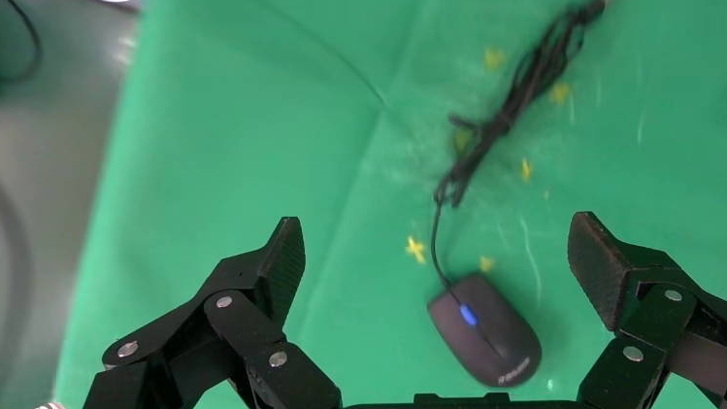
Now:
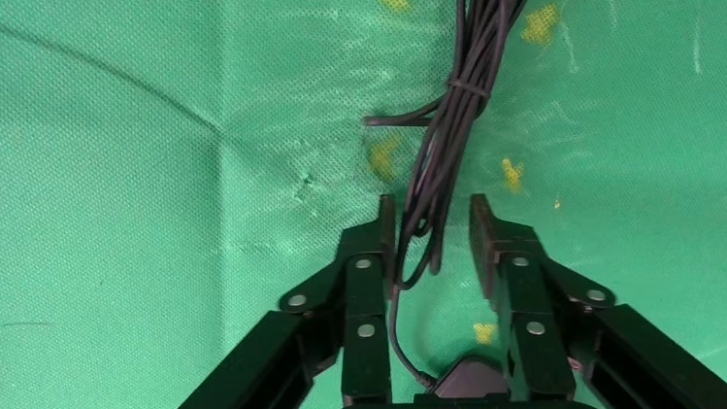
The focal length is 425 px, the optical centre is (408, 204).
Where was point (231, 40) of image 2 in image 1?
[407, 61]
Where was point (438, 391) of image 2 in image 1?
[450, 291]
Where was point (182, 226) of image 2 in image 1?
[347, 149]
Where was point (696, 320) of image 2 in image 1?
hidden
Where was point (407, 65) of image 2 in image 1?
[487, 96]
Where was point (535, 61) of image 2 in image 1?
[553, 112]
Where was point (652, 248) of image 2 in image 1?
hidden
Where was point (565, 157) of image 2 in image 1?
[557, 169]
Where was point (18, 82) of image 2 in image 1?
[303, 55]
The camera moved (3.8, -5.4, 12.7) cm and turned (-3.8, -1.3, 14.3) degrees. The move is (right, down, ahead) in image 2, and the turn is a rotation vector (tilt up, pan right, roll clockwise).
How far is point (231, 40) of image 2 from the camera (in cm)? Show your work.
Same point in image 1: (407, 61)
Lens distortion: small
With the camera's turn undone = (407, 61) rotated by (3.8, 1.3, -14.3) degrees = (377, 33)
Shift in x = 377 − 231 = 146 px
Pixels from centre = 377 − 408 = -31 px
Depth = (focal length × move right − pixels from centre × move ahead) ÷ shift = (425 × 3.8 − (-31) × 12.7) ÷ 146 = (1615 − (-393.7)) ÷ 146 = 2008.7 ÷ 146 = 13.8 cm
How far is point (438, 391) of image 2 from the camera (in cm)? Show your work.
Same point in image 1: (450, 291)
Lens distortion: small
With the camera's turn undone = (450, 291) rotated by (3.8, 1.3, -14.3) degrees = (476, 248)
Shift in y = 248 − 391 = -143 px
Pixels from centre = 248 − 204 = 44 px
Depth = (focal length × move down − pixels from centre × move ahead) ÷ shift = (425 × (-5.4) − 44 × 12.7) ÷ (-143) = (-2295 − 558.8) ÷ (-143) = -2853.8 ÷ (-143) = 20.0 cm
